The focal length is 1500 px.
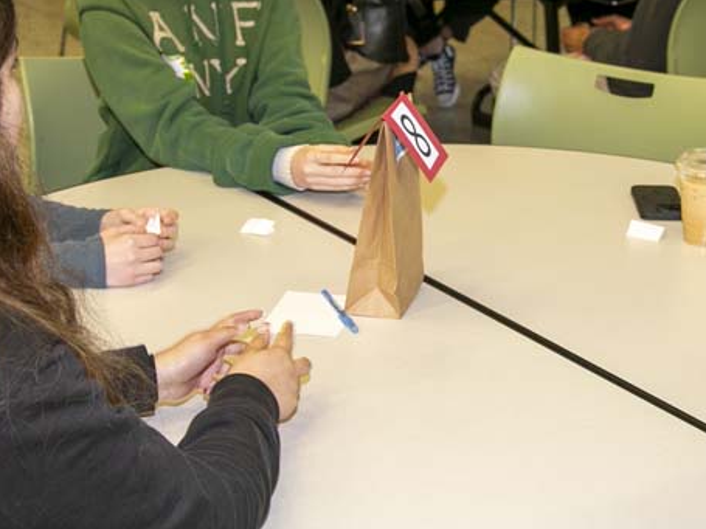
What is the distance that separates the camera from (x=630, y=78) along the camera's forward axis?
2897 millimetres

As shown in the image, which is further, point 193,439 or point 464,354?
point 464,354

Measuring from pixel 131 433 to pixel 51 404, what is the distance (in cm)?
10

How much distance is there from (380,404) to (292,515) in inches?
10.4

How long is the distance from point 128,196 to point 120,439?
1.23 m

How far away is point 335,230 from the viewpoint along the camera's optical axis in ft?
7.63

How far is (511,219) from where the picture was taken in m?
2.40

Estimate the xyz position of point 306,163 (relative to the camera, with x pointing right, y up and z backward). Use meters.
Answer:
(-0.07, 0.16, -2.41)

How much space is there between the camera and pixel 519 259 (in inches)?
87.4

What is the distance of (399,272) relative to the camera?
1958 mm

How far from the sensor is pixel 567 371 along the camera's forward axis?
1845mm

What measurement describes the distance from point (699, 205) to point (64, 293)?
1.18 m

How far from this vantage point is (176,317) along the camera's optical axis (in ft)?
6.52

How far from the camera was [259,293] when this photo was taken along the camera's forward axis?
81.5 inches

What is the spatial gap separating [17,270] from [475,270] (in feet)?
3.32

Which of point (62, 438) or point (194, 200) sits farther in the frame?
point (194, 200)

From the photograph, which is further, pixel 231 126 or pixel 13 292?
pixel 231 126

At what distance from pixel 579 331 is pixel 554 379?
0.16 meters

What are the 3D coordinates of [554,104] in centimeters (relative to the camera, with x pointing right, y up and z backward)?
(41, 32, -299)

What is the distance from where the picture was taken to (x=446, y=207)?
2460 millimetres

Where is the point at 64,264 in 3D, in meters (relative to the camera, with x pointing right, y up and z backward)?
(-0.38, 0.00, -2.02)

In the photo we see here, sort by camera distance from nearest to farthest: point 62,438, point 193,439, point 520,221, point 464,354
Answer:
point 62,438
point 193,439
point 464,354
point 520,221

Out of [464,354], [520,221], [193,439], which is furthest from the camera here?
[520,221]
